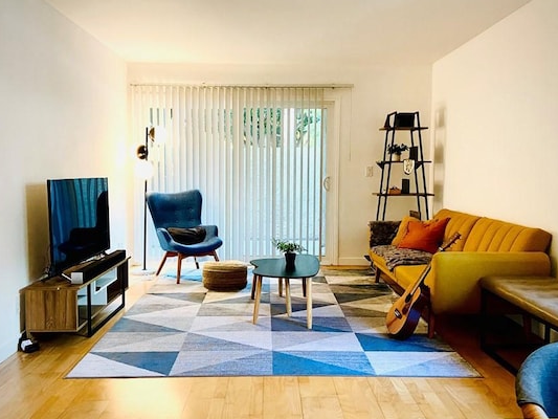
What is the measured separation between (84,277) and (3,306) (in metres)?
0.52

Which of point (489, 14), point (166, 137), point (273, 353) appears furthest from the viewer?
point (166, 137)

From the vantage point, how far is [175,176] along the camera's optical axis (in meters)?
6.18

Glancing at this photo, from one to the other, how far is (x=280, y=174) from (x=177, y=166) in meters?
1.29

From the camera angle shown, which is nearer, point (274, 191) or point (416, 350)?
point (416, 350)

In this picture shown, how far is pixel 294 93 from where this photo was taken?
613 cm

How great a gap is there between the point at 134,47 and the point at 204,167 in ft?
5.34

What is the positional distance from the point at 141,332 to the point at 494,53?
380 centimetres

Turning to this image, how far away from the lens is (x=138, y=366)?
3.05 metres

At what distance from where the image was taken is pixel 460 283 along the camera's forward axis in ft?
11.0

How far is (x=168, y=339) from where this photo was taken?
3520 mm

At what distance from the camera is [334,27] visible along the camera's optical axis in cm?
446

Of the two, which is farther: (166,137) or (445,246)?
(166,137)

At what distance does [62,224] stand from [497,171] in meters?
3.59

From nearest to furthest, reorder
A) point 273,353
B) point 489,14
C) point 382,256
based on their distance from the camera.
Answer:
point 273,353 < point 489,14 < point 382,256

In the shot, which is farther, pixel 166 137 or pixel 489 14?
pixel 166 137

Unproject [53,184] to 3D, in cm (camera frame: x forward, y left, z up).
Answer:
(340, 156, 17)

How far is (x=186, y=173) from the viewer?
6187 mm

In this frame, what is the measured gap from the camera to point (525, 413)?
1.13 metres

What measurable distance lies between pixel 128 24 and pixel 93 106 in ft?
3.17

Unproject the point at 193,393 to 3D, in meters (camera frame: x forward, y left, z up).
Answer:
(2.69, 0.47, -1.00)

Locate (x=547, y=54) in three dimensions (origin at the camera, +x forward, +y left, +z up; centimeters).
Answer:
(355, -192, 111)

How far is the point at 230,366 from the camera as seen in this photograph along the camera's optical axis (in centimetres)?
305
